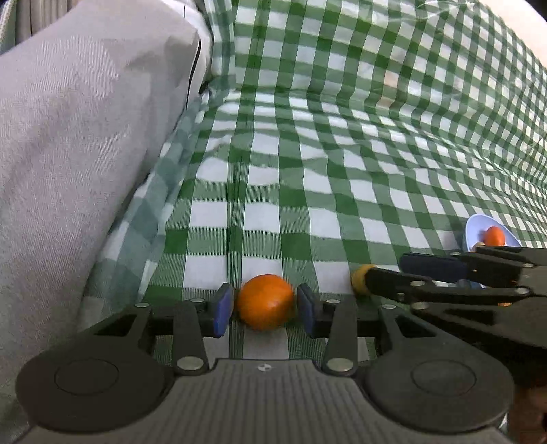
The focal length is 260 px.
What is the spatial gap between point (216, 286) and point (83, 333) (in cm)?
12.1

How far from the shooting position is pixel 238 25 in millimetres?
331

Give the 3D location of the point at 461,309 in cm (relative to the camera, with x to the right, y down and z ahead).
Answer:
(8.5, 3.6, 8.3)

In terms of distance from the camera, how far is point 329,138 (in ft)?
1.164

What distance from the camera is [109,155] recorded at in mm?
139

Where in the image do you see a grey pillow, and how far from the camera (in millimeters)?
[75, 143], 107 millimeters

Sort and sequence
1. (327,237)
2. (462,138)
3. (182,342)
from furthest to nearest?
(462,138) > (327,237) > (182,342)

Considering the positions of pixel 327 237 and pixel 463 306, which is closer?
pixel 463 306

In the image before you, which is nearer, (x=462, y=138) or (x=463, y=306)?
(x=463, y=306)

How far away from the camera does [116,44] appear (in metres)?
0.134

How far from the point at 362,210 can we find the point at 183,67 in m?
0.277

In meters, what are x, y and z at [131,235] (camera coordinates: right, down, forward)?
(-0.093, 0.005, 0.157)

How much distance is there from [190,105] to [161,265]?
234 mm

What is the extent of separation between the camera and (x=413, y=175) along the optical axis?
0.328 meters

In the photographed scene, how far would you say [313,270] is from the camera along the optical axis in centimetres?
20.5

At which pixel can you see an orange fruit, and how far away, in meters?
(265,301), 0.138 meters

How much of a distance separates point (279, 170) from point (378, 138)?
226 mm

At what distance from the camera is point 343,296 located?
19.4 cm

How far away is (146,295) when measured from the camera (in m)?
0.160
